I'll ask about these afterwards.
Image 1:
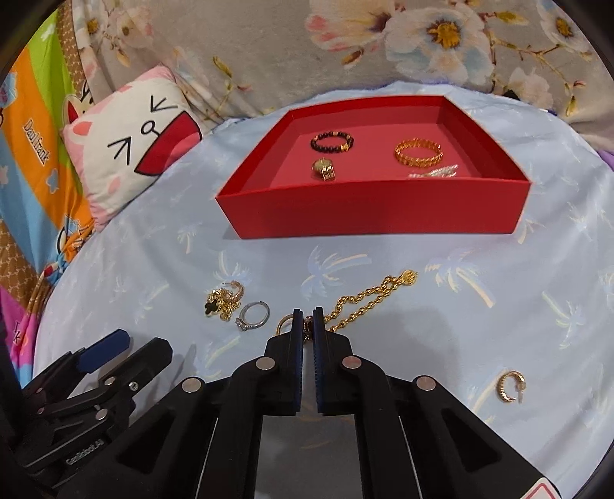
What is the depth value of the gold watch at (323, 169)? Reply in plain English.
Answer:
9.0 inches.
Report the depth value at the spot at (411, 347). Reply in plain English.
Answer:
Its depth is about 4.5 inches.
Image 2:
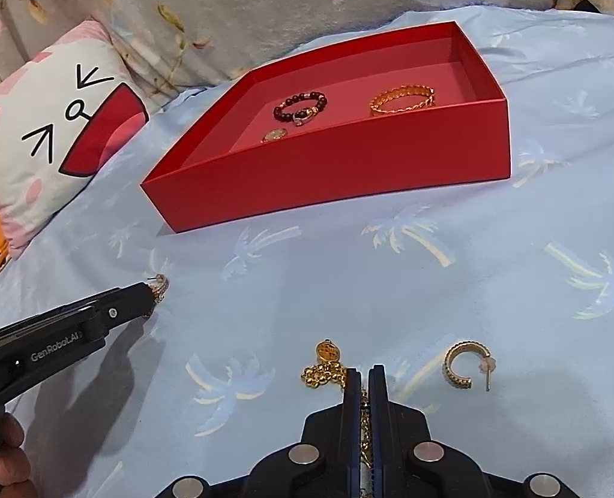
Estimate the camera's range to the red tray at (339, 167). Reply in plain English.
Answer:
It's about 8.2 inches away.
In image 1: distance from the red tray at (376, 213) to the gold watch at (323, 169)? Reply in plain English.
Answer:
About 3.8 inches, straight-line.
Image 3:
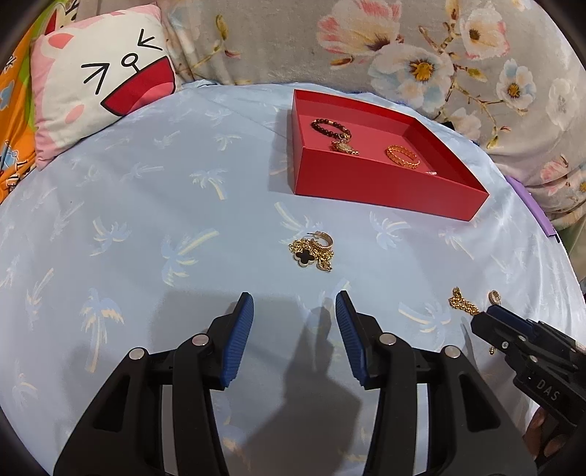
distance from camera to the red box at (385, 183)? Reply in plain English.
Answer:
Maybe 7.6 inches.
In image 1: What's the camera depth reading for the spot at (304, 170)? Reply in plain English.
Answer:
It's roughly 10.5 inches from the lens.
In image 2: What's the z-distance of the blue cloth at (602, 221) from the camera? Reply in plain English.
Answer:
It's roughly 5.5 inches from the lens.
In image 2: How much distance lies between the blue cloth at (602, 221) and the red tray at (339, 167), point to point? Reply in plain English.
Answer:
Roughly 5.7 inches in a straight line.
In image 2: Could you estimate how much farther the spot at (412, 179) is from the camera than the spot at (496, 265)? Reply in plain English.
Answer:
by 2.1 inches
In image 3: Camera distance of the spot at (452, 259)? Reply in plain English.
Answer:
Maybe 7.2 inches.
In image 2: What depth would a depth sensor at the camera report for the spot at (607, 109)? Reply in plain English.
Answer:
8.2 inches, roughly.
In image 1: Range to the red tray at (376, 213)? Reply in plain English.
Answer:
Around 6.2 inches.
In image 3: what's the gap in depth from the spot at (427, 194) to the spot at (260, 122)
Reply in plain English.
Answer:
It's 4.2 inches farther away.
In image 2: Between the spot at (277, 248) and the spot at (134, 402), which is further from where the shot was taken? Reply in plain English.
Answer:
I'd go with the spot at (277, 248).
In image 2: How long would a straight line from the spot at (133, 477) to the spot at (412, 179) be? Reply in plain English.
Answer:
Close to 8.3 inches.
